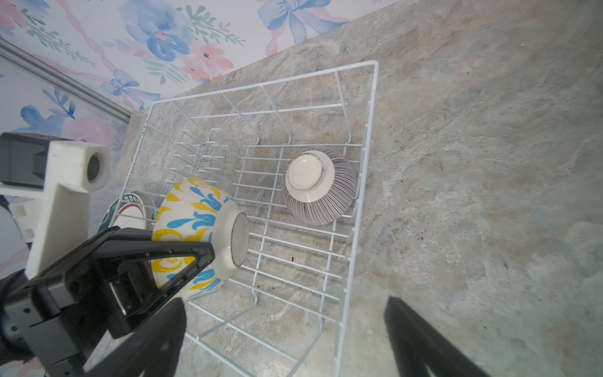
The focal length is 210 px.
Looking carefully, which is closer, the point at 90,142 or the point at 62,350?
the point at 62,350

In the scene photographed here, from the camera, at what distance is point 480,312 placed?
243 mm

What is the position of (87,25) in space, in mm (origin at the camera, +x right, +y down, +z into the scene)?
(-480, -344, 439)

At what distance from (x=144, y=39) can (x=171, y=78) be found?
109 millimetres

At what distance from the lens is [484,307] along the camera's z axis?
0.799ft

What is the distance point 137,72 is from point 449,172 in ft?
2.468

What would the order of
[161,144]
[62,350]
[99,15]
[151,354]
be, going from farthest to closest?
[161,144], [99,15], [62,350], [151,354]

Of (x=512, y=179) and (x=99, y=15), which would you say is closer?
(x=512, y=179)

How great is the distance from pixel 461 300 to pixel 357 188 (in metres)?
0.167

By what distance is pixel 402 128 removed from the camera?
33.0 cm

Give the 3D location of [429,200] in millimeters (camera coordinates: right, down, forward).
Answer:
(165, 15, 290)

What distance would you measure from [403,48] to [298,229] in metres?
0.331

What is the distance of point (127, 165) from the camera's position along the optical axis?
2.054 feet

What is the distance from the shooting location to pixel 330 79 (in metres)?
0.408

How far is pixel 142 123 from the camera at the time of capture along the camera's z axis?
2.142 feet

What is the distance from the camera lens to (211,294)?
14.91 inches

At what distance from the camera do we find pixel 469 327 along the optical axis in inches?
9.57

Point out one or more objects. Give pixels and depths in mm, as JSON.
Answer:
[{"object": "yellow-blue patterned bowl", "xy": [192, 209], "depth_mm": 184}, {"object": "purple-striped bowl", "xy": [317, 186], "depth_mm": 269}]
